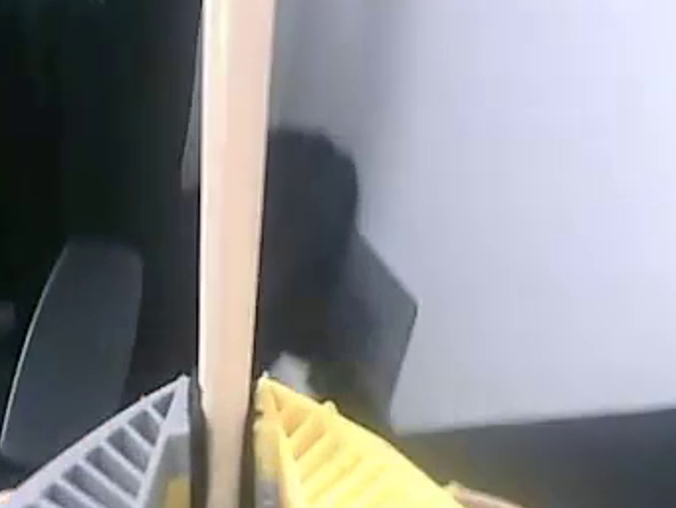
How far back from the lens is pixel (560, 251)?
A. 82 cm
B. 38 cm
C. 55 cm
D. 26 cm
Answer: A
what is distance of pixel (625, 340) to the camera
A. 76 cm
B. 39 cm
Answer: A
From where this photo was taken, how far away is pixel (391, 54)?
A. 102 cm
B. 58 cm
Answer: A
Pixel (383, 84) or pixel (498, 76): which one is farther away from the camera?
A. pixel (498, 76)
B. pixel (383, 84)
Answer: B
